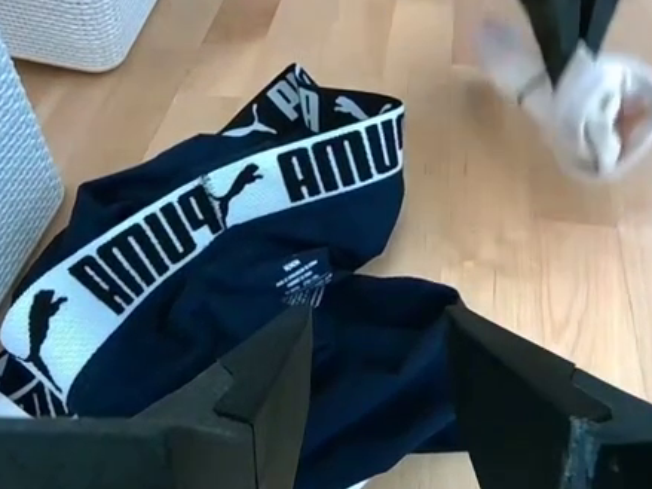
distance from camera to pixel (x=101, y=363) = 16 centimetres
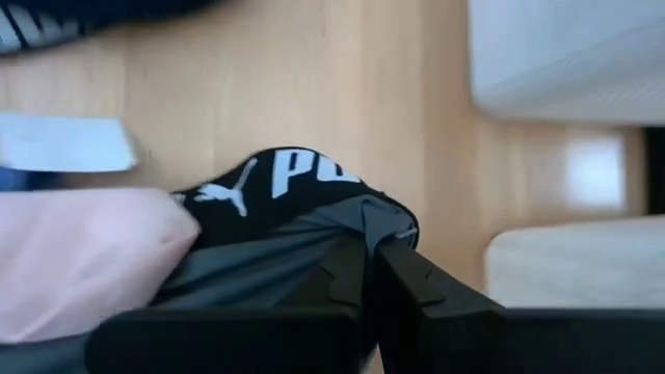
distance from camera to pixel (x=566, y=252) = 18 centimetres
